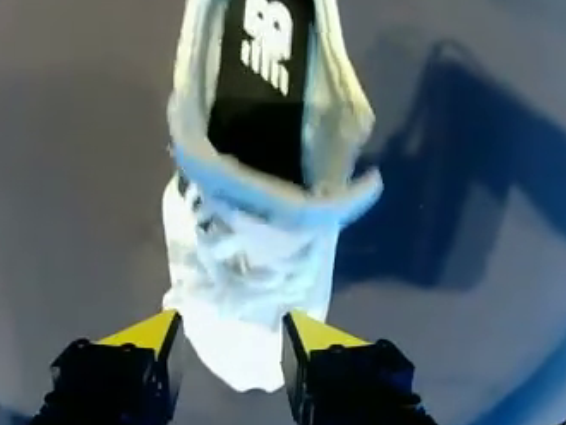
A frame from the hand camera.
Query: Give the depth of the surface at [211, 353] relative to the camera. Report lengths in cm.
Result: 21 cm
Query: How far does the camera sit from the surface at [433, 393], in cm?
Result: 30 cm
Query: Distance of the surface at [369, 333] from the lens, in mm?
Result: 278 mm
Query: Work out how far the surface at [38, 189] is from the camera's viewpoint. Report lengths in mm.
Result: 229 mm
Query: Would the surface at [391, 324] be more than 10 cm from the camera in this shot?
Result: Yes
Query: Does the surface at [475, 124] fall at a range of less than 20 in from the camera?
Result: Yes
